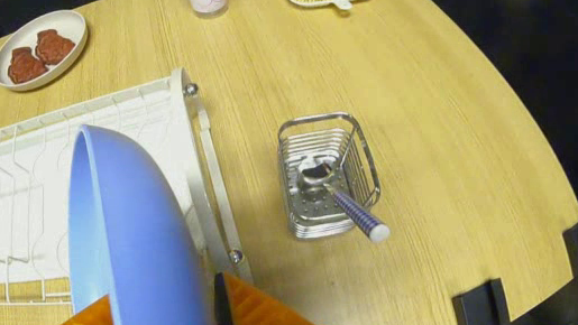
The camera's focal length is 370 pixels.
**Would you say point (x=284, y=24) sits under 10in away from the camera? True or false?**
false

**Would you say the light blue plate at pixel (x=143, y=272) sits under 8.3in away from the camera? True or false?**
true

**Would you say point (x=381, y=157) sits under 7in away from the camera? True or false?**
false

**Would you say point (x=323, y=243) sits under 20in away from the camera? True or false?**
true

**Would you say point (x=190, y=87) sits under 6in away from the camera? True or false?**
false

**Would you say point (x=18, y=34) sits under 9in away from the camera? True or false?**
false

